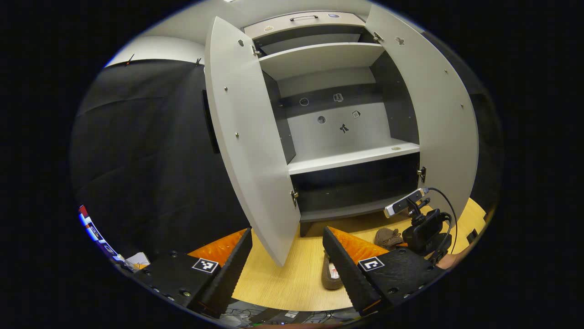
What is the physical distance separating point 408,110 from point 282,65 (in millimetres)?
508

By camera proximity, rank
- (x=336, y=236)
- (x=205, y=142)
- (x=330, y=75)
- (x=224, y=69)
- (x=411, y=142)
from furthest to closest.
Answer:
(x=205, y=142) → (x=330, y=75) → (x=411, y=142) → (x=224, y=69) → (x=336, y=236)

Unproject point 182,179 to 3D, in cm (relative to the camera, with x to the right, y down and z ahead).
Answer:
(-61.3, 8.3, 65.5)

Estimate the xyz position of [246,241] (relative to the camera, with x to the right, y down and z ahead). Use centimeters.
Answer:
(-4.4, 8.2, 12.0)

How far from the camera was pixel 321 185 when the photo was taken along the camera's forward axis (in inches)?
28.08

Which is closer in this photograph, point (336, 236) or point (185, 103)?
point (336, 236)

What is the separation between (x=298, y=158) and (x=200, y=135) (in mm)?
662

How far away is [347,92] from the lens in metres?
0.578

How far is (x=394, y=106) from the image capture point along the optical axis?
44.8 cm

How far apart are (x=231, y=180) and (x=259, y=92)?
0.288 meters

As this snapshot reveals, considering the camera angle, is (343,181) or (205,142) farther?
(205,142)

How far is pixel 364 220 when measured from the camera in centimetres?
53.7

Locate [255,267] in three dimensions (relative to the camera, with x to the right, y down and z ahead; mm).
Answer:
(-138, 444, 424)

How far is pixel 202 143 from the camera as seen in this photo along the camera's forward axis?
800mm

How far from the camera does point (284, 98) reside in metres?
0.643

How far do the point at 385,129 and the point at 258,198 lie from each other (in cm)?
68.2

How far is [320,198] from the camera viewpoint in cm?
61.7

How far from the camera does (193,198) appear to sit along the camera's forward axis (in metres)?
0.708

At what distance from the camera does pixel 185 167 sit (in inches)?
26.85

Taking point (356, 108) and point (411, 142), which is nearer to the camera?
point (411, 142)

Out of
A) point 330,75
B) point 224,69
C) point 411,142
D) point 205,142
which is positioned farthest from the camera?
point 205,142

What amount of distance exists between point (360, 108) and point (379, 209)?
0.513m

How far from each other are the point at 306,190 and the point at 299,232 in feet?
0.803
